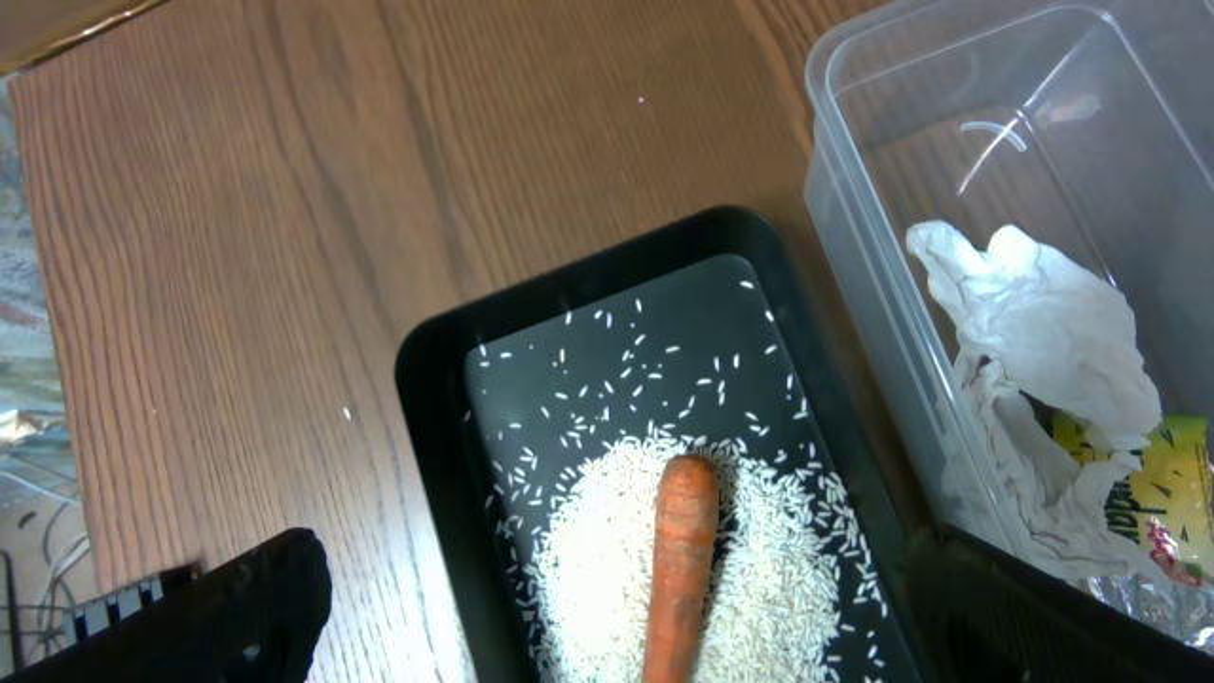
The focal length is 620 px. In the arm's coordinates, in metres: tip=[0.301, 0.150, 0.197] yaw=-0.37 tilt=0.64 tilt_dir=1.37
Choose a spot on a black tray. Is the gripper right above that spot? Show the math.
Black tray: pixel (427, 382)
Going straight down, the gripper lands at: (661, 488)
Offset right in the image: about -0.114 m
Offset up in the image: about 0.049 m
Image right, in the arm's axes = (cos(yaw), sin(yaw)) = (cos(-0.37), sin(-0.37)) = (0.932, -0.362)
Image up, in the arm's axes = (-sin(yaw), cos(yaw)) = (0.362, 0.932)
Move = offset right * image right + offset up * image up = -0.114 * (0.932, -0.362) + 0.049 * (0.362, 0.932) = (-0.089, 0.087) m
Target = tip + move = (0.301, 0.150) + (-0.089, 0.087) = (0.212, 0.237) m
Length of the move = sqrt((-0.089)^2 + 0.087^2) = 0.124 m
Lined up (within 0.02 m)? 0.124 >= 0.02, so no
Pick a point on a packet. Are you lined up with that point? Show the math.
Packet: pixel (1161, 498)
Going straight down, the gripper lands at: (661, 488)
Offset right in the image: about 0.208 m
Offset up in the image: about -0.002 m
Image right, in the arm's axes = (cos(yaw), sin(yaw)) = (cos(-0.37), sin(-0.37)) = (0.932, -0.362)
Image up, in the arm's axes = (-sin(yaw), cos(yaw)) = (0.362, 0.932)
Move = offset right * image right + offset up * image up = 0.208 * (0.932, -0.362) + (-0.002) * (0.362, 0.932) = (0.193, -0.077) m
Target = tip + move = (0.301, 0.150) + (0.193, -0.077) = (0.494, 0.073) m
Length of the move = sqrt(0.193^2 + (-0.077)^2) = 0.208 m
Lined up (within 0.02 m)? 0.208 >= 0.02, so no
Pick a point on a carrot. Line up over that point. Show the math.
Carrot: pixel (681, 541)
Going straight down, the gripper lands at: (661, 488)
Offset right in the image: about 0.009 m
Offset up in the image: about -0.022 m
Image right, in the arm's axes = (cos(yaw), sin(yaw)) = (cos(-0.37), sin(-0.37)) = (0.932, -0.362)
Image up, in the arm's axes = (-sin(yaw), cos(yaw)) = (0.362, 0.932)
Move = offset right * image right + offset up * image up = 0.009 * (0.932, -0.362) + (-0.022) * (0.362, 0.932) = (0.000, -0.024) m
Target = tip + move = (0.301, 0.150) + (0.000, -0.024) = (0.301, 0.126) m
Length of the move = sqrt(0.000^2 + (-0.024)^2) = 0.024 m
Lined up already (within 0.02 m)? 0.024 >= 0.02, so no
